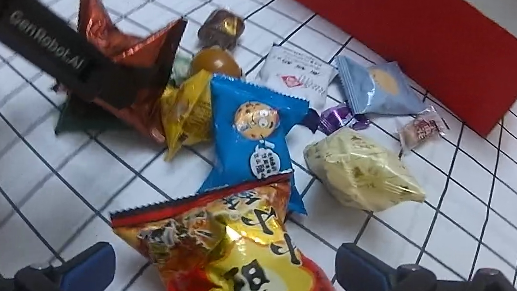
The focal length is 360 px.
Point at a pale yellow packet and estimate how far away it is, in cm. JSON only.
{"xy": [362, 173], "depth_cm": 20.3}
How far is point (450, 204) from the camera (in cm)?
24.9
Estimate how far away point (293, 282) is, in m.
0.15
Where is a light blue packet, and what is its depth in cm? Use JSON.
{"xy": [381, 90], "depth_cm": 28.0}
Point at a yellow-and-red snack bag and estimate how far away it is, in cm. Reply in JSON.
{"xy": [238, 281], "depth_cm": 14.6}
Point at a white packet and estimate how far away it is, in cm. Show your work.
Pixel: (292, 72)
Edge pixels: (265, 61), (327, 89)
Apparent span = √((327 − 265)² + (89 − 61)²) = 68 px
Physical span ≈ 5.6 cm
Depth = focal length × physical span / apparent span = 360 × 5.6 / 68 = 29.6 cm
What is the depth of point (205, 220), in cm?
16.4
